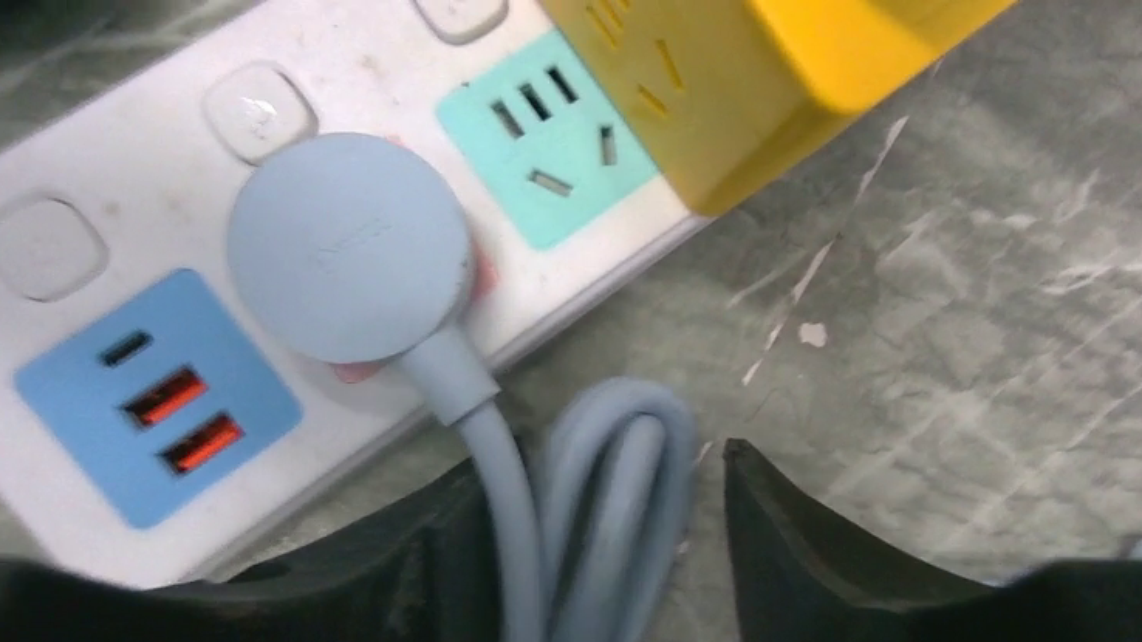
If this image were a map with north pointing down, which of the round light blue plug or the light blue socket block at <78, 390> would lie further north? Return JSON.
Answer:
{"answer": "the light blue socket block"}
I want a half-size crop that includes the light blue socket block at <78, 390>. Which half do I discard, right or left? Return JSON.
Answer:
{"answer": "right"}
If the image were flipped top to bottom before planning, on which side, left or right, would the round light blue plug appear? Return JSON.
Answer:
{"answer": "left"}
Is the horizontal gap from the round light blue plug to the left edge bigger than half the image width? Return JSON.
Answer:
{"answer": "no"}
